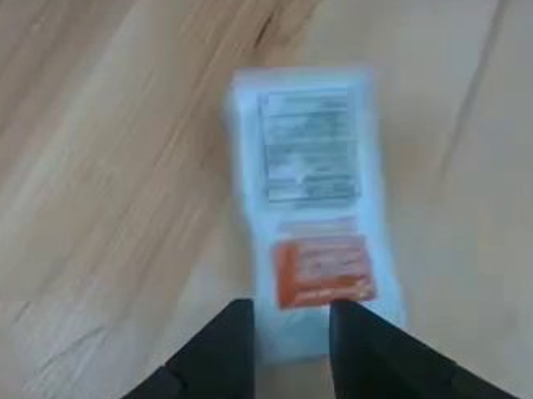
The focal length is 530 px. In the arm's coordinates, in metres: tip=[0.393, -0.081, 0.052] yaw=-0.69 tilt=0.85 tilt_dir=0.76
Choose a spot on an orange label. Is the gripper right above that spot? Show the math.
Orange label: pixel (323, 271)
Spot straight below the gripper: (293, 328)
Offset right in the picture ≈ 0.007 m
Offset up in the picture ≈ 0.012 m
Picture right, in the arm's axes = (cos(yaw), sin(yaw)) = (cos(-0.69), sin(-0.69)) = (0.771, -0.637)
Picture up, in the arm's axes = (-sin(yaw), cos(yaw)) = (0.637, 0.771)
Move = offset right · picture right + offset up · picture up = 0.007 · (0.771, -0.637) + 0.012 · (0.637, 0.771) = (0.013, 0.005) m
Target = tip + move = (0.393, -0.081) + (0.013, 0.005) = (0.406, -0.076) m
Distance to move = √(0.013² + 0.005²) = 0.014 m
Lined up (within 0.02 m)? 0.014 < 0.02, so yes
